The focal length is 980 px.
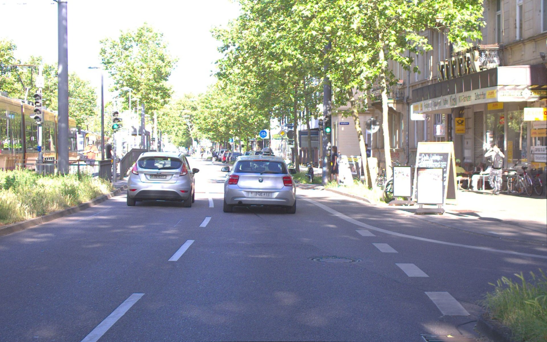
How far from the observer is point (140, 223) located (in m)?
19.8

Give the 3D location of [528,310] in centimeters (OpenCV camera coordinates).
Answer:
(210, 116, 800)

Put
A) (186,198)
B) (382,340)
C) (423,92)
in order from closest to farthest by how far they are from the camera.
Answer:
1. (382,340)
2. (186,198)
3. (423,92)

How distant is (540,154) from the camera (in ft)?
112

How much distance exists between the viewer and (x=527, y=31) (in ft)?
118

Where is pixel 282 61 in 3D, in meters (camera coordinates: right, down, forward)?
(0.38, -3.68, 34.31)

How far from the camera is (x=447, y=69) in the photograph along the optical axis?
4017 centimetres

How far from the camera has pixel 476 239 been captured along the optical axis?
59.9 ft

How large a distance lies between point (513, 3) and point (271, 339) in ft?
102

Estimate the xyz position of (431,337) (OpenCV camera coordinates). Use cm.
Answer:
(134, 141, 820)

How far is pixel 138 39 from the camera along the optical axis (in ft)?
234

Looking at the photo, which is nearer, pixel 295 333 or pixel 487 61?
pixel 295 333

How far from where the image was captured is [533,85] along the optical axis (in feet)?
105

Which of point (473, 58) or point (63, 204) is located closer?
point (63, 204)

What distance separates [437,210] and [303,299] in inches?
566

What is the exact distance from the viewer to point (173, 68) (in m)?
70.2

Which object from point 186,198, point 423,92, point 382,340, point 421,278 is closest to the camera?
point 382,340

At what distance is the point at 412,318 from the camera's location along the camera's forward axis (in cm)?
922

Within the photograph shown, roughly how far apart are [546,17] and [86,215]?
1891 cm

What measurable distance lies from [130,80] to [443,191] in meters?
49.5

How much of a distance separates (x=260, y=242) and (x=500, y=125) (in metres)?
24.4

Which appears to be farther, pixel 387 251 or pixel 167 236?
pixel 167 236

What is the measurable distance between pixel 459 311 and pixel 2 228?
9.08 m
